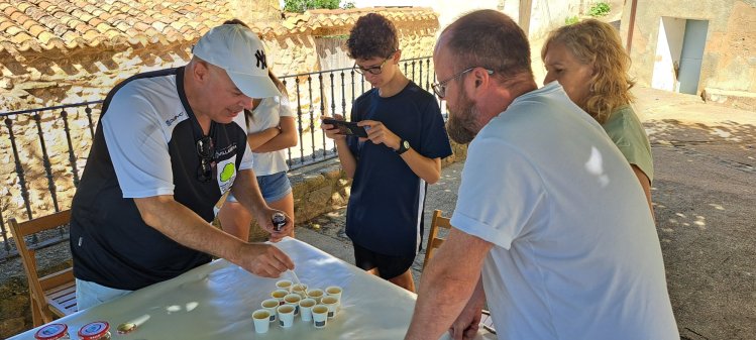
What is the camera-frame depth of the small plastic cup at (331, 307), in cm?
182.5
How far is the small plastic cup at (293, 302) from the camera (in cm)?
184.3
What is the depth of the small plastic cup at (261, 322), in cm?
171.5
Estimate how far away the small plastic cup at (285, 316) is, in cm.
174.9
